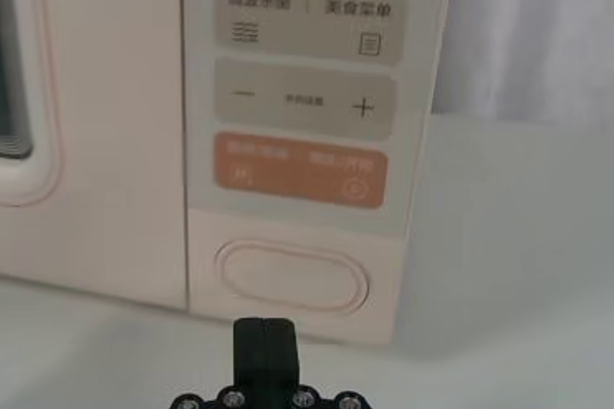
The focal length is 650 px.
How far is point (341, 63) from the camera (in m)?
0.201
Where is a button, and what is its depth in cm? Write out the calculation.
Location: (295, 274)
Edges: (216, 263), (368, 290)
Size in the image = √((368 − 216)² + (290 − 263)²) = 154 px
Physical size ≈ 5.7 cm
Depth = focal length × physical size ÷ size in the image = 650 × 5.7 ÷ 154 = 24.1 cm
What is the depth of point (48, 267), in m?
0.272
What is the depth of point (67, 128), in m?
0.239
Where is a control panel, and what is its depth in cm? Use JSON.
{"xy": [310, 22], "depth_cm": 19.8}
